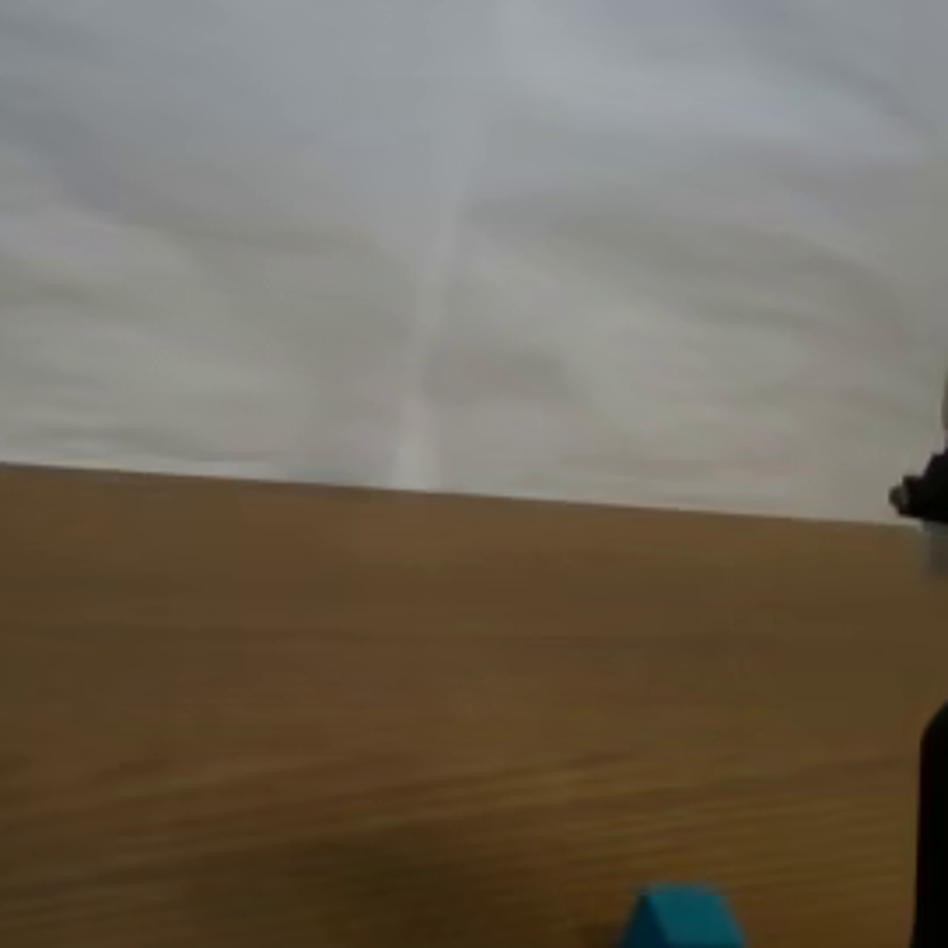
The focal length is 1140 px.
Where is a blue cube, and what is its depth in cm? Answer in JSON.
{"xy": [680, 946], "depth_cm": 34.4}
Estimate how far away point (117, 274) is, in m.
0.576
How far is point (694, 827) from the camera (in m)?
0.438
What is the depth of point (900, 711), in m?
0.551
